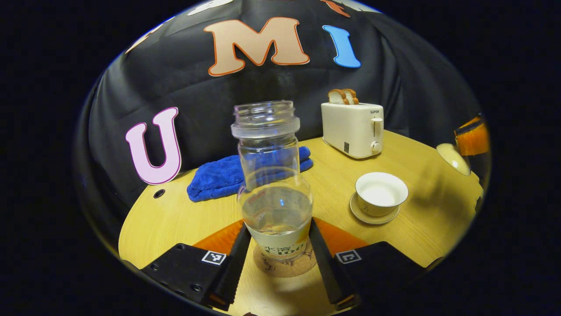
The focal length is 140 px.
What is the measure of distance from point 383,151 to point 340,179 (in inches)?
10.20

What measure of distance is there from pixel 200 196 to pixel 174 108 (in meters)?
0.347

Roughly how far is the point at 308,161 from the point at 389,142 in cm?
41.1

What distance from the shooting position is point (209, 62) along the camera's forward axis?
1.011 ft

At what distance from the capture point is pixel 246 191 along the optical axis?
0.100 metres

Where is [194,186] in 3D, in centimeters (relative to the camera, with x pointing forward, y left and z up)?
(30.6, 22.3, -7.6)

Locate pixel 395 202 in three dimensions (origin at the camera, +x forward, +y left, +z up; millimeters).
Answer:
(145, -166, -69)

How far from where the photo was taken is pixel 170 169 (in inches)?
16.09

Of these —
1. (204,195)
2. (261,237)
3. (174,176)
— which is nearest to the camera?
(261,237)

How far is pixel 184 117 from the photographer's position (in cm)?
37.7

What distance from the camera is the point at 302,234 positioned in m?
0.107

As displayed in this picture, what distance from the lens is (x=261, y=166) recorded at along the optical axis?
0.274 ft

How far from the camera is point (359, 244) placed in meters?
0.075

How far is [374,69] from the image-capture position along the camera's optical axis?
1.474 feet

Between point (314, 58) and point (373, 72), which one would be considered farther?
point (373, 72)

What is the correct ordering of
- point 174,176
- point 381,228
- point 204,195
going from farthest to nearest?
point 174,176 > point 204,195 > point 381,228

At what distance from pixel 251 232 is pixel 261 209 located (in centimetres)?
3.7

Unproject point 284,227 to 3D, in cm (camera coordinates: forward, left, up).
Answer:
(9.4, -0.2, -5.7)

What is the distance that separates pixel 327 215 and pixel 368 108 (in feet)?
0.974

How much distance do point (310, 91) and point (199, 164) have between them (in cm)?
53.4

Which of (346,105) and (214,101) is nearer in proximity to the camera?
(346,105)

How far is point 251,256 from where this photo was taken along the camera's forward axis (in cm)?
15.5

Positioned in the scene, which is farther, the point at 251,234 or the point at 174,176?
the point at 174,176
